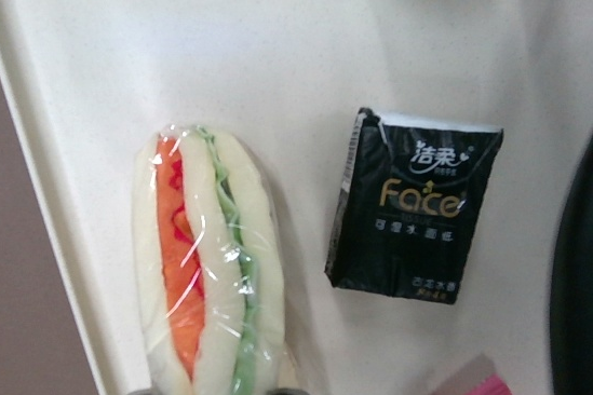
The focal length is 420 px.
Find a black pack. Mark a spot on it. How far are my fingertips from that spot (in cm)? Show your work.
Where the fingertips would meet: at (225, 368), depth ≈ 15.5 cm
Black pack: at (416, 175), depth ≈ 15.5 cm
Ahead = object depth − fingertip depth = 15.5 − 15.5 = 0.0 cm
Right of the fingertips ≈ 7.1 cm
Down from the fingertips ≈ -7.2 cm
Distance = √(ahead² + right² + down²) = √(0.0² + 7.1² + (-7.2)²) = 10.1 cm
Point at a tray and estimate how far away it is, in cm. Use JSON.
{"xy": [267, 54], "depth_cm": 17.4}
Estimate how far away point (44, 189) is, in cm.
18.5
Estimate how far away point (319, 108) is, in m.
0.178
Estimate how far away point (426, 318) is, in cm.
19.6
